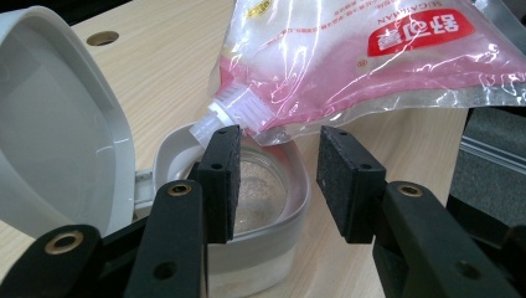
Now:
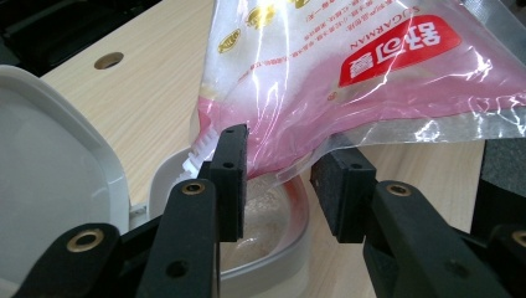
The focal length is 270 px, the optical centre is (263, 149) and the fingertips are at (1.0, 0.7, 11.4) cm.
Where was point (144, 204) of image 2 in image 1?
[150, 170]
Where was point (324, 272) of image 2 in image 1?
[311, 251]
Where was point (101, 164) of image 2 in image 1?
[110, 126]
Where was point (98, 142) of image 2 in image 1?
[111, 103]
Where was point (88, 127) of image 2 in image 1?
[105, 85]
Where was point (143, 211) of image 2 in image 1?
[148, 177]
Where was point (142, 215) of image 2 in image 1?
[147, 180]
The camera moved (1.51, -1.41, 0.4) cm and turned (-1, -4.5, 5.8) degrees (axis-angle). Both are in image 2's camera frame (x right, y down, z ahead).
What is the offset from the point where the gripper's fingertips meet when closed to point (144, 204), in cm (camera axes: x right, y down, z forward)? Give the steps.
Match in image 1: (150, 170)
Lens distortion: small
Corrected for the turn = (150, 170) rotated by (1, 4.5, -5.8) degrees = (177, 175)
Parallax in x = 177 − 144 = 33 px
Pixels from centre = 177 − 263 = -86 px
Depth = (focal length × move right − pixels from centre × move ahead) / parallax = (270 × 1.51 − (-86) × 0.4) / 33 = (407.7 − (-34.4)) / 33 = 442.1 / 33 = 13.4 cm
Right of the camera = (x − centre x) × depth / focal length = (144 − 263) × 13.4 / 270 = -5.9 cm
Down from the camera = (y − centre y) × depth / focal length = (204 − 149) × 13.4 / 270 = 2.7 cm
Offset = (right, down, depth) − fingertips = (-5.9, 2.7, 13.4) − (1.0, 0.7, 11.4) = (-6.9, 2.0, 2.0) cm
Would the fingertips close on that exact spot? no
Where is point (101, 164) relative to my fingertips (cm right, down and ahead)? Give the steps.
Match in image 1: (110, 126)
Lens distortion: small
Corrected for the turn = (110, 126) rotated by (1, 4.5, -5.8) degrees = (135, 136)
Parallax in x = 135 − 101 = 34 px
Pixels from centre = 135 − 263 = -128 px
Depth = (focal length × move right − pixels from centre × move ahead) / parallax = (270 × 1.51 − (-128) × 0.4) / 34 = (407.7 − (-51.2)) / 34 = 458.9 / 34 = 13.5 cm
Right of the camera = (x − centre x) × depth / focal length = (101 − 263) × 13.5 / 270 = -8.1 cm
Down from the camera = (y − centre y) × depth / focal length = (164 − 149) × 13.5 / 270 = 0.8 cm
Offset = (right, down, depth) − fingertips = (-8.1, 0.8, 13.5) − (1.0, 0.7, 11.4) = (-9.1, 0.1, 2.1) cm
Would the fingertips close on that exact spot? no
